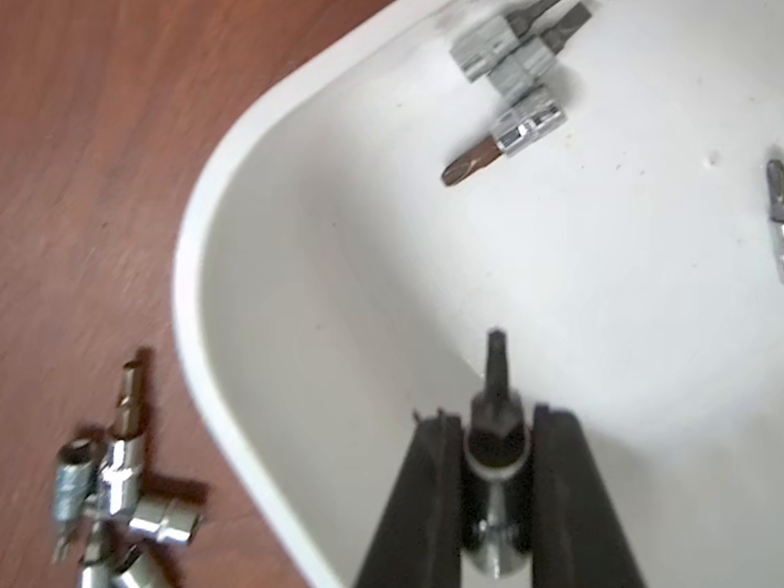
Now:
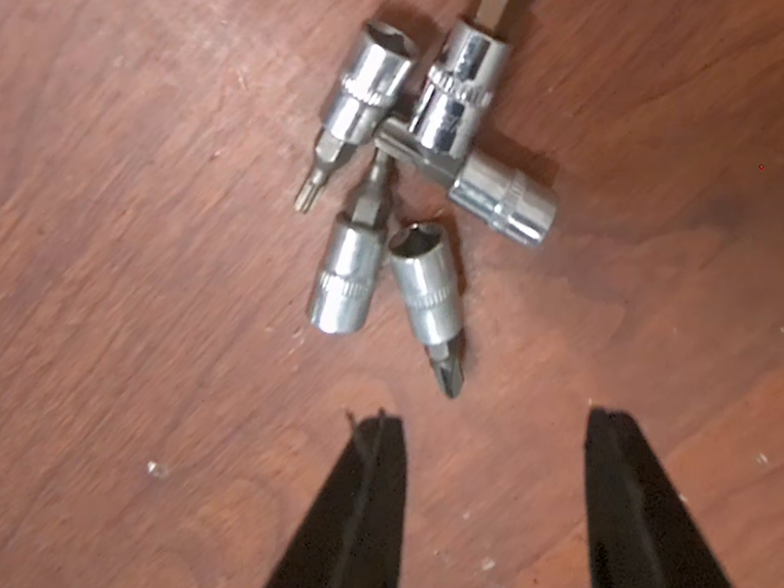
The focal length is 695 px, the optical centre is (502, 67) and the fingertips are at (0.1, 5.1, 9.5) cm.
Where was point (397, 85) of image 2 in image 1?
[89, 478]
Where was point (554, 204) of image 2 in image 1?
[201, 510]
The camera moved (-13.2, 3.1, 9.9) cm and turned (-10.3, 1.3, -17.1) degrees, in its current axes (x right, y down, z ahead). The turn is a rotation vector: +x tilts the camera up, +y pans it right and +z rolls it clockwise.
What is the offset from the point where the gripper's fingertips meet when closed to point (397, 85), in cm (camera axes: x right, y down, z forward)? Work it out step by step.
Same point in image 1: (89, 478)
Lens distortion: small
With the camera's turn undone = (89, 478) rotated by (10.3, -1.3, 17.1) degrees = (17, 201)
Shift in x = 17 - 397 = -380 px
Pixels from centre = 17 - 502 = -485 px
Depth = (focal length * move right - pixels from centre * move ahead) / shift = (695 * (-13.2) - (-485) * 9.9) / (-380) = (-9174 - (-4801.5)) / (-380) = -4372.5 / (-380) = 11.5 cm
Right of the camera = (x - centre x) * depth / focal length = (397 - 502) * 11.5 / 695 = -1.7 cm
Down from the camera = (y - centre y) * depth / focal length = (85 - 67) * 11.5 / 695 = 0.3 cm
Offset = (right, down, depth) - fingertips = (-1.7, 0.3, 11.5) - (0.1, 5.1, 9.5) = (-1.8, -4.8, 2.0) cm
Between the fingers? no
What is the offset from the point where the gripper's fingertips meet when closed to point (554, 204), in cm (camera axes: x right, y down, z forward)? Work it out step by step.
Same point in image 1: (201, 510)
Lens distortion: small
With the camera's turn undone = (201, 510) rotated by (10.3, -1.3, 17.1) degrees = (115, 257)
Shift in x = 115 - 554 = -439 px
Pixels from centre = 115 - 502 = -387 px
Depth = (focal length * move right - pixels from centre * move ahead) / shift = (695 * (-13.2) - (-387) * 9.9) / (-439) = (-9174 - (-3831.3)) / (-439) = -5342.7 / (-439) = 12.2 cm
Right of the camera: about 0.9 cm
Down from the camera: about 2.2 cm
Offset = (right, down, depth) - fingertips = (0.9, 2.2, 12.2) - (0.1, 5.1, 9.5) = (0.8, -2.9, 2.7) cm
Between the fingers? no
